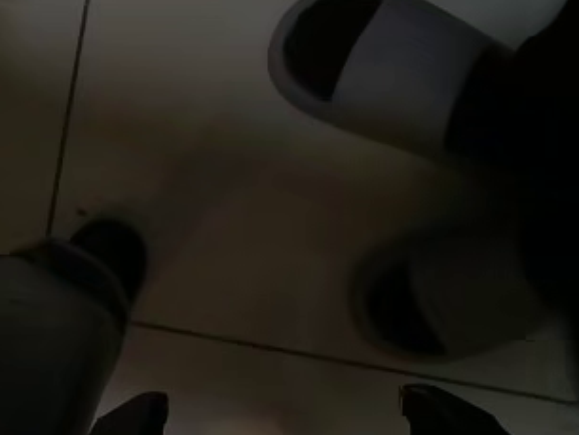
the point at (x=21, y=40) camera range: 57.9 cm
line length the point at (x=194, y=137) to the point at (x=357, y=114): 12.6 cm
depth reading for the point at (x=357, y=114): 57.6 cm
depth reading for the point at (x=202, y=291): 61.1 cm
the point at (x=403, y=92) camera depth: 55.4 cm
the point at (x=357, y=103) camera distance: 56.9 cm
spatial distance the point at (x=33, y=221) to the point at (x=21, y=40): 13.6 cm
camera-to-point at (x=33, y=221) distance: 59.0 cm
